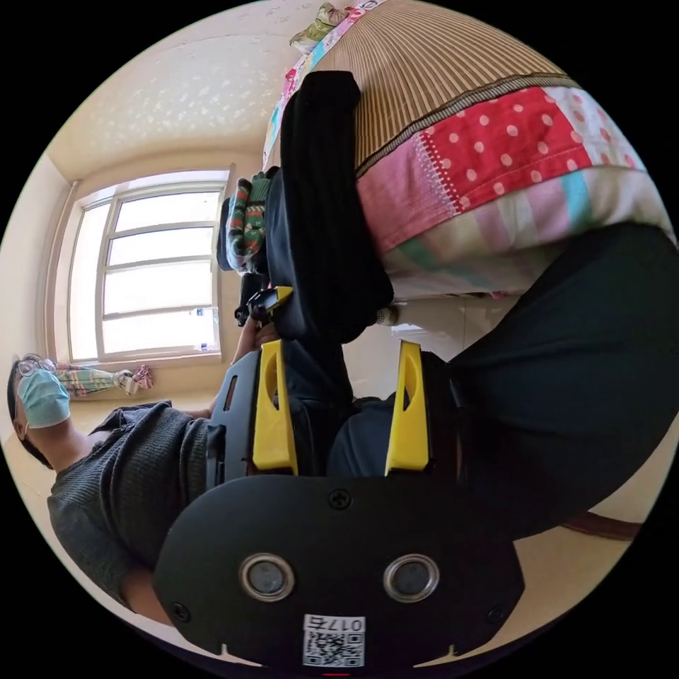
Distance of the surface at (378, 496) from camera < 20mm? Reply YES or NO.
NO.
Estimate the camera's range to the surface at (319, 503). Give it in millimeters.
43
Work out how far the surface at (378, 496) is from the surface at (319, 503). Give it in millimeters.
16
